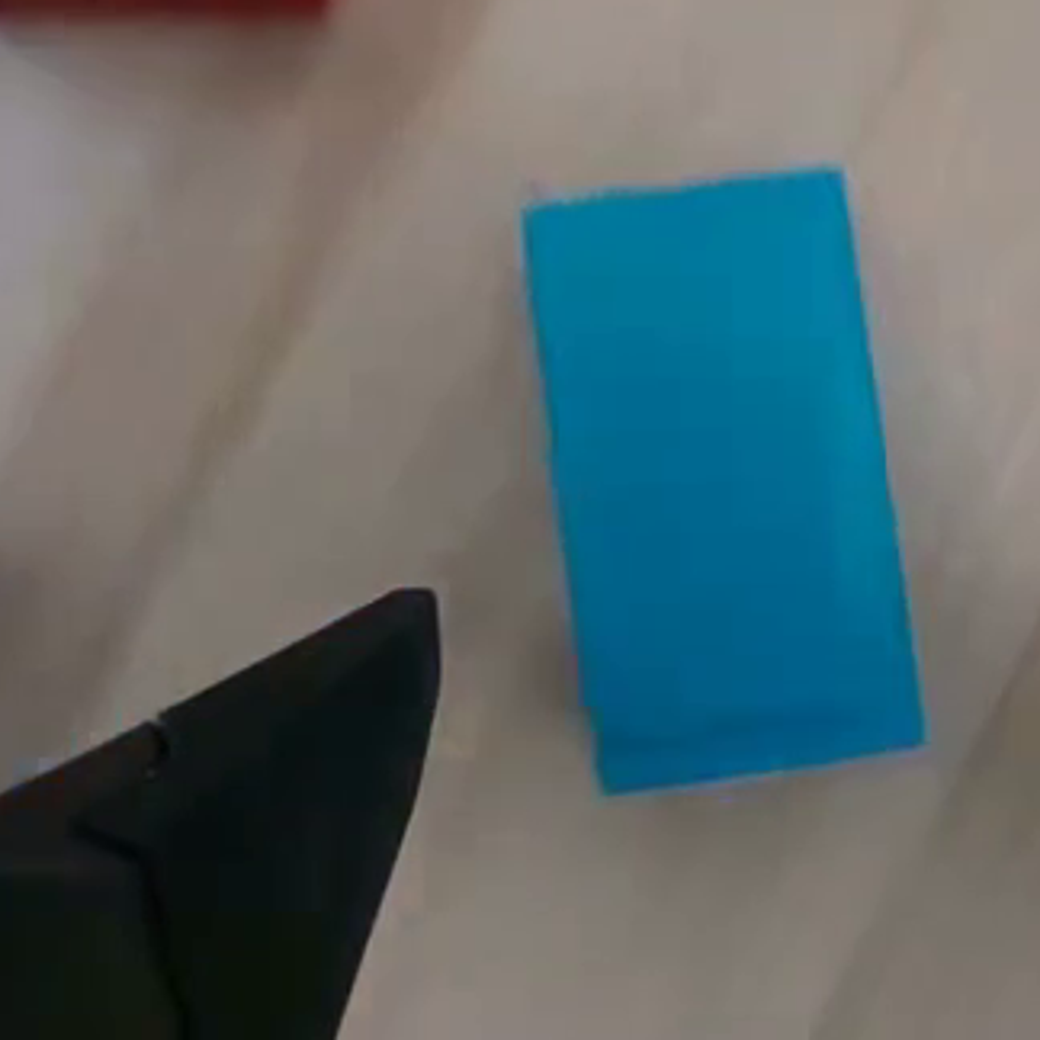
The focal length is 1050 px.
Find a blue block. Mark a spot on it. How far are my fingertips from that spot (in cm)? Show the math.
Where the fingertips would meet: pixel (777, 638), depth ≈ 10.9 cm
Blue block: pixel (720, 483), depth ≈ 10.9 cm
Ahead = object depth - fingertip depth = 10.9 - 10.9 = 0.0 cm
Right of the fingertips ≈ -0.6 cm
Down from the fingertips ≈ -1.6 cm
Distance = √(ahead² + right² + down²) = √(0.0² + (-0.6)² + (-1.6)²) = 1.7 cm
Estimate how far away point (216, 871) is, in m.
0.066
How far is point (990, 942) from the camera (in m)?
0.124
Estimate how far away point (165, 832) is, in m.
0.061
